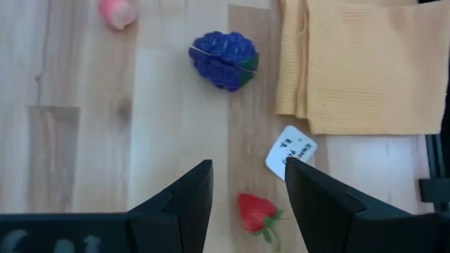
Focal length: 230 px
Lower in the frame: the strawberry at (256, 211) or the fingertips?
the strawberry at (256, 211)

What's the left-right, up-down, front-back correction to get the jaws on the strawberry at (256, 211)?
1.4 centimeters right, 7.3 centimeters down, 5.7 centimeters forward

